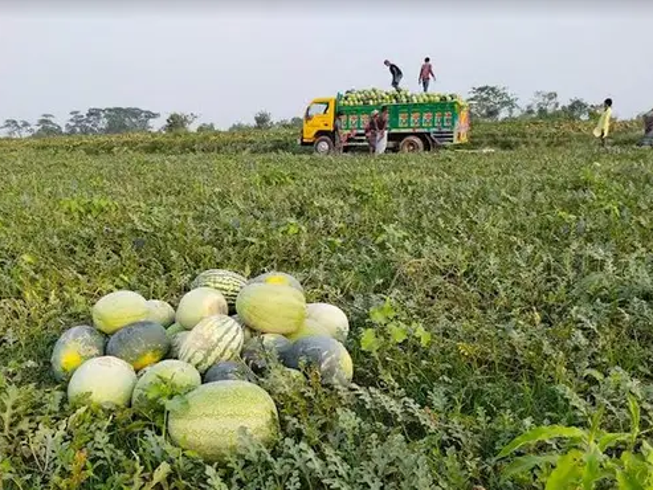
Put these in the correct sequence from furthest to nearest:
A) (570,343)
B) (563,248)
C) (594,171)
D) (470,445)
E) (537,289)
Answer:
(594,171)
(563,248)
(537,289)
(570,343)
(470,445)

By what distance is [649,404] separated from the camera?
2.10 meters

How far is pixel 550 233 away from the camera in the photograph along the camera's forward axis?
4354 millimetres

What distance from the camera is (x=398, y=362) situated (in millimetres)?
2525

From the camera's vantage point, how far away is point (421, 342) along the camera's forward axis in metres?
2.59

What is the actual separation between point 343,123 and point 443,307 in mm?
18642

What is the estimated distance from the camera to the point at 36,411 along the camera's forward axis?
2192mm

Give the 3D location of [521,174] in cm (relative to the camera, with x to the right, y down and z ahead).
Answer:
(259, -95, 758)

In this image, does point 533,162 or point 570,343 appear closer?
point 570,343

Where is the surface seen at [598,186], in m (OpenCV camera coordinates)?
(2.89, -0.63, 6.11)

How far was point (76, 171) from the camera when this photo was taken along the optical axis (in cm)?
1120

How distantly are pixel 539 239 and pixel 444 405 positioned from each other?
2560 mm

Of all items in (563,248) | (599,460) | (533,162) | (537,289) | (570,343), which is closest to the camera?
(599,460)

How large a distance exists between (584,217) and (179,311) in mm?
3493

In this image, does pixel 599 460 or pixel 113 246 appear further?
pixel 113 246

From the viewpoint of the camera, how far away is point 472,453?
1.89 m

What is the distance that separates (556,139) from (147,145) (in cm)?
2087

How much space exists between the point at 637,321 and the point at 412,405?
148 cm

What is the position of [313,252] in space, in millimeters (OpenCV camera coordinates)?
(-100, 54, 4118)

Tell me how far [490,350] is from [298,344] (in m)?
0.89

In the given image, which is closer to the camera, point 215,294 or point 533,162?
point 215,294

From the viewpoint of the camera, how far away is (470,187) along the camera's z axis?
6293 millimetres

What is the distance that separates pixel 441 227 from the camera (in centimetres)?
447
